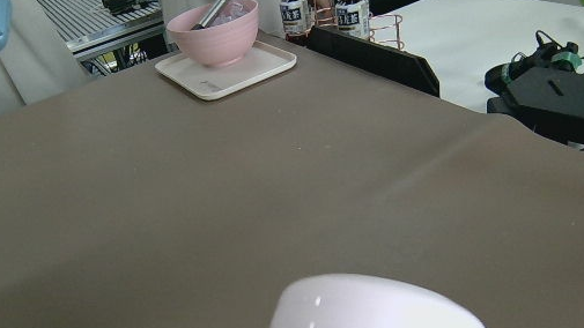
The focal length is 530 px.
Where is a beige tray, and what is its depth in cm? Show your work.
Location: (211, 83)
Endpoints: (172, 80), (295, 60)
Apparent size = √((295 − 172)² + (80 − 60)²) = 125 px
True size ≈ 26.4 cm
Depth = focal length × true size ÷ apparent size = 530 × 26.4 ÷ 125 = 111.9 cm
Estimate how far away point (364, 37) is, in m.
1.094
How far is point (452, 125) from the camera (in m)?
0.756
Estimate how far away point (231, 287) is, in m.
0.577
